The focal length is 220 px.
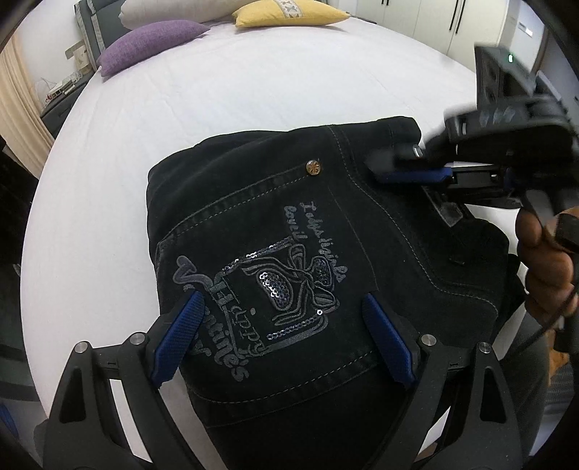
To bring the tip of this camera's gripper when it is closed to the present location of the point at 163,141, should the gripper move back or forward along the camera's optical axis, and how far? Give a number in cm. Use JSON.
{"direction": "forward", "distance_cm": 8.6}

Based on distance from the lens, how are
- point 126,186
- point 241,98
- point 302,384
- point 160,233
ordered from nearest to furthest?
point 302,384 → point 160,233 → point 126,186 → point 241,98

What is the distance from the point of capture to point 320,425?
0.076 m

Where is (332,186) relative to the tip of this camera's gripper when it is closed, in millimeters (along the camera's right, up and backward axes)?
(32, 68, -6)

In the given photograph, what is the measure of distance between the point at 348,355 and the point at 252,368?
0.149ft

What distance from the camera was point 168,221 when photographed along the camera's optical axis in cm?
12.7

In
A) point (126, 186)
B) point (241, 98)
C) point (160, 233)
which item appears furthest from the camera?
point (241, 98)

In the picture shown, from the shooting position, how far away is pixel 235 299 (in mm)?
108

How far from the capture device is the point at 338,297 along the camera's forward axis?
108 millimetres

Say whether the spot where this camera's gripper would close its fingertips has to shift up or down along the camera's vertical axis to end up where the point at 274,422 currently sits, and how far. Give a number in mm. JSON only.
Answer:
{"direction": "down", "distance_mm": 51}

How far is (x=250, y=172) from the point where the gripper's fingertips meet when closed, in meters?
0.079

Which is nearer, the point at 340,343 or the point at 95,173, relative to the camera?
the point at 340,343

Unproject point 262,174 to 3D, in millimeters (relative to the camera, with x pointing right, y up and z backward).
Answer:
(-12, 40, -137)

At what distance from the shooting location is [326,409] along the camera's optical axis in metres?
0.080

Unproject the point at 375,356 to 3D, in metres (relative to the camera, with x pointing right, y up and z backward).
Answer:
(0.044, -0.056, -0.089)

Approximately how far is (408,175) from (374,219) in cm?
3.7

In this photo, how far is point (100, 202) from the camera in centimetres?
17.6

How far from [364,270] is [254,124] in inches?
7.75

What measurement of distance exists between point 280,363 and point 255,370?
12mm

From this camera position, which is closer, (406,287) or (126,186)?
(406,287)

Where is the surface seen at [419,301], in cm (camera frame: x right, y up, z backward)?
(7.9, -3.6, -10.8)

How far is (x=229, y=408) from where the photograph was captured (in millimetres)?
83

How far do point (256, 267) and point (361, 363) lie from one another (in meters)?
0.071

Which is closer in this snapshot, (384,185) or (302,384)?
(302,384)

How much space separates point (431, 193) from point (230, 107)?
24.6cm

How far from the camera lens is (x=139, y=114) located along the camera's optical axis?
257mm

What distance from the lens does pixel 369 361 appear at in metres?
0.088
